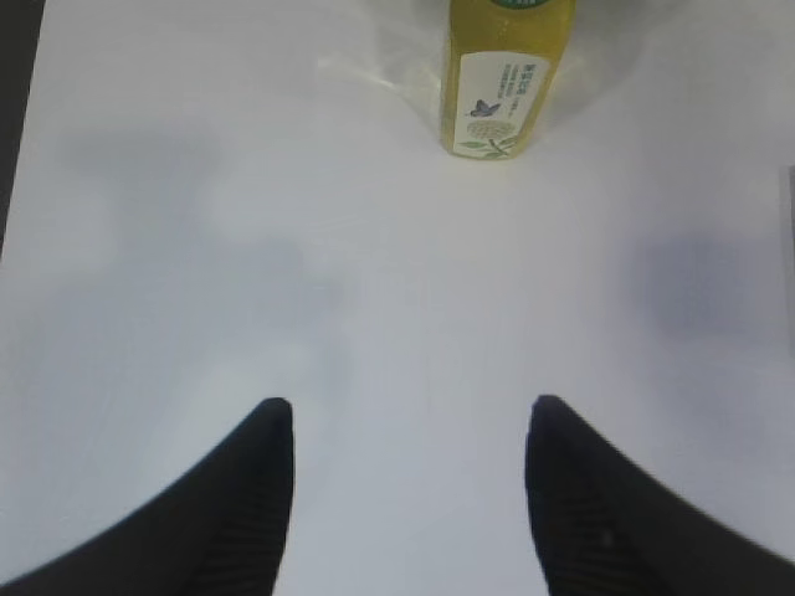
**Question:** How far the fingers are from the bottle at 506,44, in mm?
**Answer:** 228 millimetres

